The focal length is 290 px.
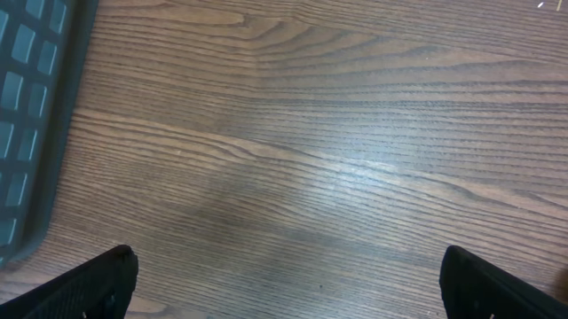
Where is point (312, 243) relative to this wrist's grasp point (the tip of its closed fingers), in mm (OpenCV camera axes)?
(26, 40, 163)

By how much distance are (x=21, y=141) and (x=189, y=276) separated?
173mm

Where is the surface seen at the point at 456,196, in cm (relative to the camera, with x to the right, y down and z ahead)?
(15.2, 3.1, 25.4)

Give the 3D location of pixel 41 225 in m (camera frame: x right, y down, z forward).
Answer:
(-0.224, 0.059, 0.261)

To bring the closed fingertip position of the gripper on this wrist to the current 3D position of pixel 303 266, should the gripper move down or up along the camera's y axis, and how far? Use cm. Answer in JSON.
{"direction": "down", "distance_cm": 6.0}

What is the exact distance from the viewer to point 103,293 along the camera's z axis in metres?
0.078

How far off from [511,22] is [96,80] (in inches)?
15.97

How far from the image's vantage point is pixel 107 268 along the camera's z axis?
0.079 meters

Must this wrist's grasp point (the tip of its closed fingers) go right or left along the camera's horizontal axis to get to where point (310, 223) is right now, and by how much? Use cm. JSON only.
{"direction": "right", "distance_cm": 2.3}

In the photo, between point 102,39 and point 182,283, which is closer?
point 182,283

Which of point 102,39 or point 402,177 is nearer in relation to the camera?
point 402,177

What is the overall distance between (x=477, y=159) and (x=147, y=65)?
32.5 cm

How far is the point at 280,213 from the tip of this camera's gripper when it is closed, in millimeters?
168

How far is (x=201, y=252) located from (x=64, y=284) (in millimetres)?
207

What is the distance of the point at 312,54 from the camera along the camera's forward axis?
0.276 metres

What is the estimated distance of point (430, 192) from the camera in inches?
10.08

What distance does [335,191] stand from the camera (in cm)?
26.1

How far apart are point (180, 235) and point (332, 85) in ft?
0.653

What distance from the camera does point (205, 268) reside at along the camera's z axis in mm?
262

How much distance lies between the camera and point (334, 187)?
262mm

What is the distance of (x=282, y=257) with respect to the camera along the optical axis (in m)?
0.258

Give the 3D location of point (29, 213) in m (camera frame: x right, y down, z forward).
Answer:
(-0.216, 0.044, 0.241)

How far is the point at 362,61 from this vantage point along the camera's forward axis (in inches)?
10.73

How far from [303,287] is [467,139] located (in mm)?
198

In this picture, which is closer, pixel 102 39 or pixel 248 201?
pixel 248 201
